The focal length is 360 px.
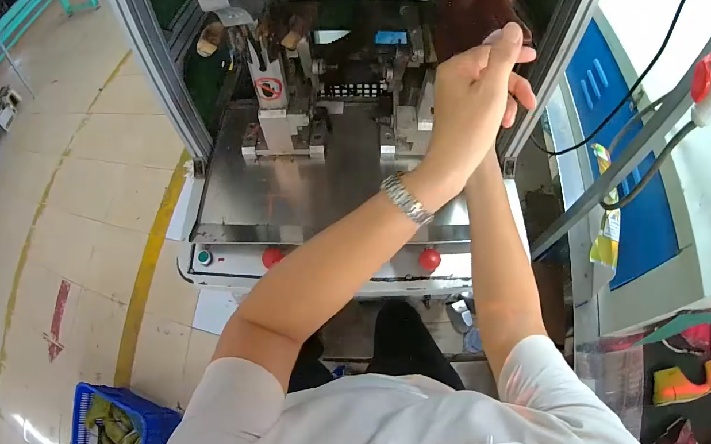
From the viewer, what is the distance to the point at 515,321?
1.292 ft

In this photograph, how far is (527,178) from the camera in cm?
173.3

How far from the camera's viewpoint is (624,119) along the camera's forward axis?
2.106ft

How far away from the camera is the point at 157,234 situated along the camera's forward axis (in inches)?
63.50

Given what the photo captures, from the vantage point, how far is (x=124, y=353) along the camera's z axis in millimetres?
1387

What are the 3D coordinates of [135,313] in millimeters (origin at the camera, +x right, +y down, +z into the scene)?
(-1085, 469, 1461)

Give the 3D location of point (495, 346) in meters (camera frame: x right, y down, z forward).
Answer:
(0.168, 0.157, 0.391)

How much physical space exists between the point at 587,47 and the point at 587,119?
254 millimetres

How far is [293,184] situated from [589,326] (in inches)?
31.75

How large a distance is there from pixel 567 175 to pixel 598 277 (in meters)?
0.307

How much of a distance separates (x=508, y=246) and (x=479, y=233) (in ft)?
0.143

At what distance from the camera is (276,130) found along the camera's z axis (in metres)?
0.670

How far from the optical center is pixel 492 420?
0.258m

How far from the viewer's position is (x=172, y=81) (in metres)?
0.553

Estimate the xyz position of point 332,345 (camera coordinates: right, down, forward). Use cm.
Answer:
(-9.4, 47.4, 130.2)

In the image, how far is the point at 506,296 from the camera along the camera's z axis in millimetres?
409
